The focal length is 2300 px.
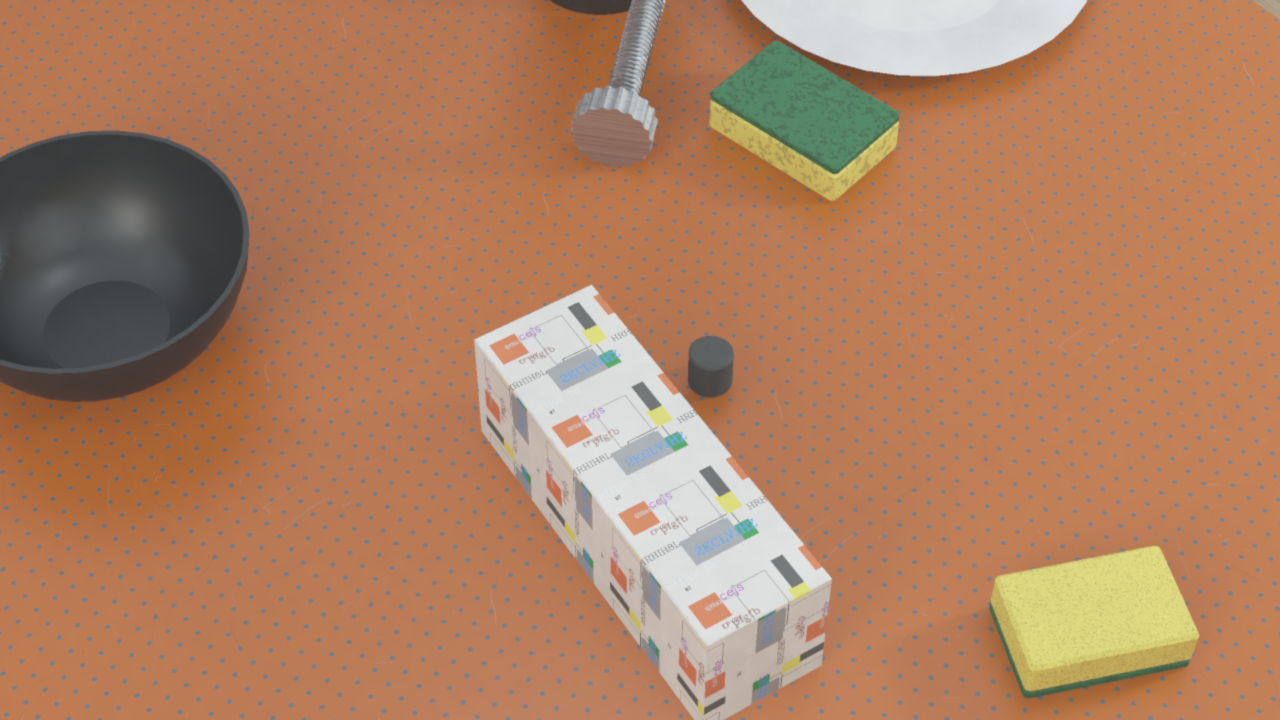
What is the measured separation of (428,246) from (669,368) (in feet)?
0.529

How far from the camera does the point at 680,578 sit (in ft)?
3.487

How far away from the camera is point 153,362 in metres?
1.163

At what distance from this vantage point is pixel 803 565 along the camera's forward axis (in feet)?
3.502

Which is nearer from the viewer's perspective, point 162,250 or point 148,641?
point 148,641

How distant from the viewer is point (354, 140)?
135.0 cm

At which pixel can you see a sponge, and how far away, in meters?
(804,120), 1.321 meters

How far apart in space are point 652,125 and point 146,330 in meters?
0.307

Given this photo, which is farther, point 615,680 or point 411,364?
point 411,364

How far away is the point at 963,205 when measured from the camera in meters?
1.318

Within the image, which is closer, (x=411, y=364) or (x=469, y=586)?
(x=469, y=586)

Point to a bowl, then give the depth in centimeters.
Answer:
(113, 262), 127.9 centimeters

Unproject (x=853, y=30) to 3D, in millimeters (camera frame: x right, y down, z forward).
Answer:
(130, -200, 1399)

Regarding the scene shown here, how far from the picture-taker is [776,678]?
1.104m

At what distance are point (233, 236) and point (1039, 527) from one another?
0.454 meters

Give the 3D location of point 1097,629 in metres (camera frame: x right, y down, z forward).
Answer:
(0.219, 0.129, 1.103)

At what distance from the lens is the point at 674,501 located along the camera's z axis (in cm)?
109.0

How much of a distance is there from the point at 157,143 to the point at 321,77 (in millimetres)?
158

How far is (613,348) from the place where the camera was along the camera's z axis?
115.0 centimetres
